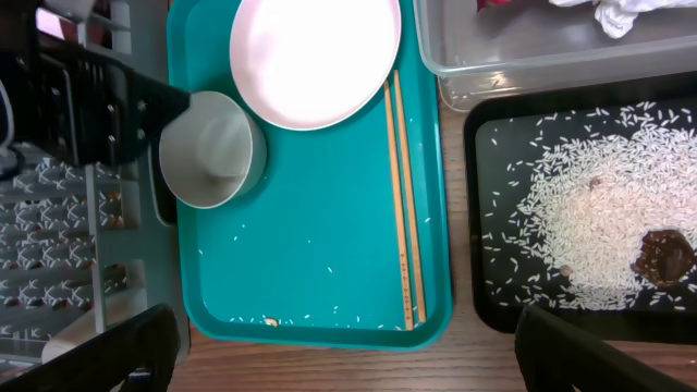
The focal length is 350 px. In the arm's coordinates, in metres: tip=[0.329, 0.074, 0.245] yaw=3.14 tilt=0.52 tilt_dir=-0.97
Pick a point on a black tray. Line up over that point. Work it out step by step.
Black tray: pixel (478, 218)
Going straight down, the gripper lands at: (428, 230)
Gap right in the image ≈ 0.044 m
Gap up in the image ≈ 0.012 m
Image right, in the arm's axes = (cos(yaw), sin(yaw)) = (cos(3.14), sin(3.14)) = (-1.000, 0.002)
Image up, in the arm's axes = (-sin(yaw), cos(yaw)) = (-0.002, -1.000)
Move = gap right × image right + gap up × image up = 0.044 × (-1.000, 0.002) + 0.012 × (-0.002, -1.000) = (-0.044, -0.012) m
Goal = tip + move = (0.329, 0.074) + (-0.044, -0.012) = (0.285, 0.062) m
Length of the move = √((-0.044)² + (-0.012)²) = 0.046 m
Lined up before moving (within 0.02 m)? 0.046 ≥ 0.02, so no
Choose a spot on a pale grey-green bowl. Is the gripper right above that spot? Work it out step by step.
Pale grey-green bowl: pixel (214, 147)
Going straight down, the gripper lands at: (428, 230)
Gap right in the image ≈ -0.244 m
Gap up in the image ≈ 0.087 m
Image right, in the arm's axes = (cos(yaw), sin(yaw)) = (cos(3.14), sin(3.14)) = (-1.000, 0.002)
Image up, in the arm's axes = (-sin(yaw), cos(yaw)) = (-0.002, -1.000)
Move = gap right × image right + gap up × image up = -0.244 × (-1.000, 0.002) + 0.087 × (-0.002, -1.000) = (0.244, -0.087) m
Goal = tip + move = (0.329, 0.074) + (0.244, -0.087) = (0.573, -0.013) m
Length of the move = √(0.244² + (-0.087)²) = 0.259 m
Lined up (within 0.02 m)? 0.259 ≥ 0.02, so no
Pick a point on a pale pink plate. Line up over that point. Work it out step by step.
Pale pink plate: pixel (316, 57)
Going straight down, the gripper lands at: (428, 230)
Gap right in the image ≈ -0.114 m
Gap up in the image ≈ 0.175 m
Image right, in the arm's axes = (cos(yaw), sin(yaw)) = (cos(3.14), sin(3.14)) = (-1.000, 0.002)
Image up, in the arm's axes = (-sin(yaw), cos(yaw)) = (-0.002, -1.000)
Move = gap right × image right + gap up × image up = -0.114 × (-1.000, 0.002) + 0.175 × (-0.002, -1.000) = (0.114, -0.175) m
Goal = tip + move = (0.329, 0.074) + (0.114, -0.175) = (0.443, -0.101) m
Length of the move = √(0.114² + (-0.175)²) = 0.209 m
Lined up before moving (within 0.02 m)? 0.209 ≥ 0.02, so no
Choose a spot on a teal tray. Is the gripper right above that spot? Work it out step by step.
Teal tray: pixel (305, 271)
Going straight down, the gripper lands at: (428, 230)
Gap right in the image ≈ -0.127 m
Gap up in the image ≈ -0.049 m
Image right, in the arm's axes = (cos(yaw), sin(yaw)) = (cos(3.14), sin(3.14)) = (-1.000, 0.002)
Image up, in the arm's axes = (-sin(yaw), cos(yaw)) = (-0.002, -1.000)
Move = gap right × image right + gap up × image up = -0.127 × (-1.000, 0.002) + (-0.049) × (-0.002, -1.000) = (0.127, 0.049) m
Goal = tip + move = (0.329, 0.074) + (0.127, 0.049) = (0.456, 0.123) m
Length of the move = √(0.127² + 0.049²) = 0.136 m
Lined up (within 0.02 m)? 0.136 ≥ 0.02, so no
